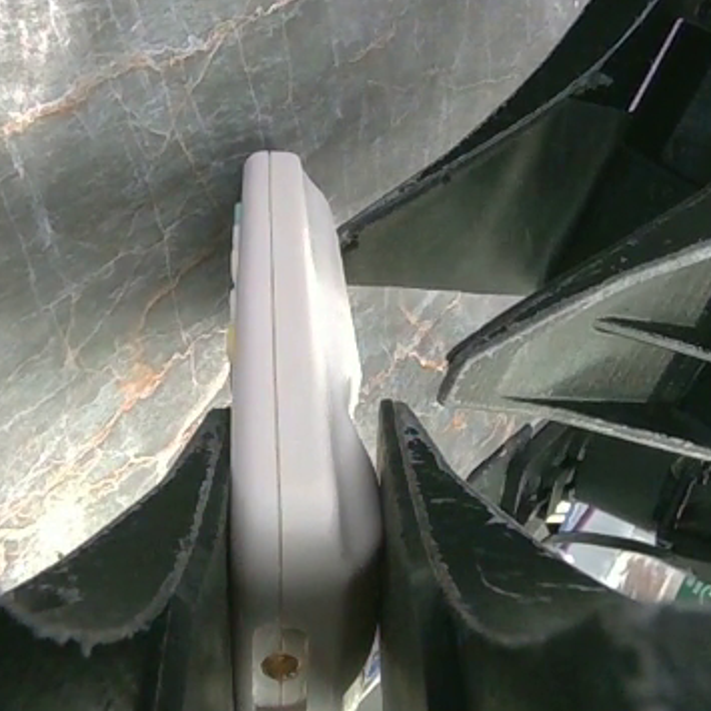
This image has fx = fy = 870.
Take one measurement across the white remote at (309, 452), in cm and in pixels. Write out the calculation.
Real span ≈ 1.8 cm
Endpoints: (236, 454), (368, 452)
Span in pixels = √((368 − 236)² + (454 − 452)²) = 132 px
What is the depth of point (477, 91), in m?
0.301
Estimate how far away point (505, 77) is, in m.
0.315
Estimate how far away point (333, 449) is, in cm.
11.3
